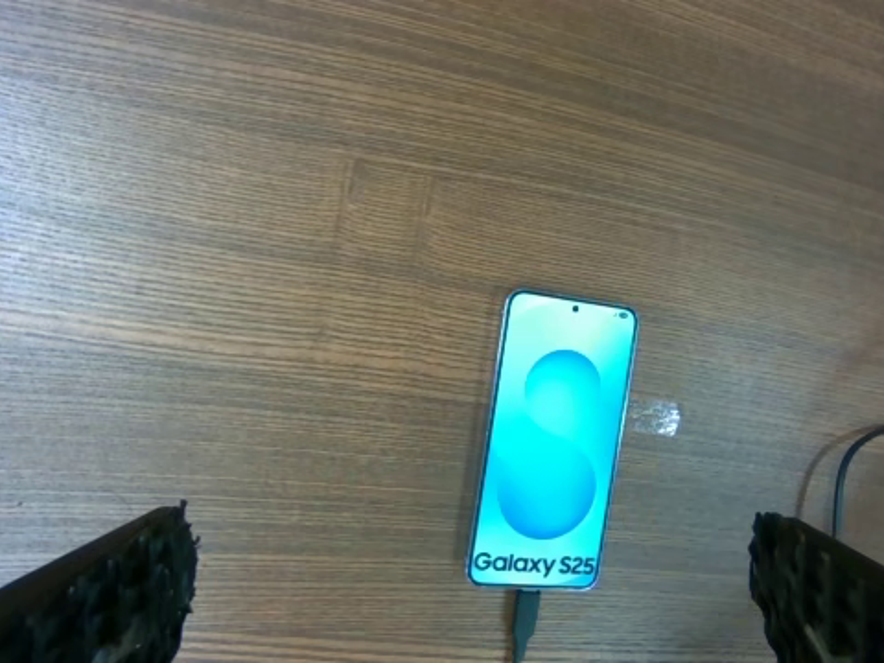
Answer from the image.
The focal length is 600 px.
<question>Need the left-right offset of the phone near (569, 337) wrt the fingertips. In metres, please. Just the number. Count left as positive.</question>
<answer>-0.043</answer>
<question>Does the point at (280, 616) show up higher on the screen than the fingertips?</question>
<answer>no</answer>
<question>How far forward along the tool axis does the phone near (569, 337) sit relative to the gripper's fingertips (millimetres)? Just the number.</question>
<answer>193</answer>
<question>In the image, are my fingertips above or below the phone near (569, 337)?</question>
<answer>below</answer>
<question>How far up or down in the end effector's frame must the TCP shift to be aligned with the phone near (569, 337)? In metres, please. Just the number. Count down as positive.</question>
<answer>0.060</answer>
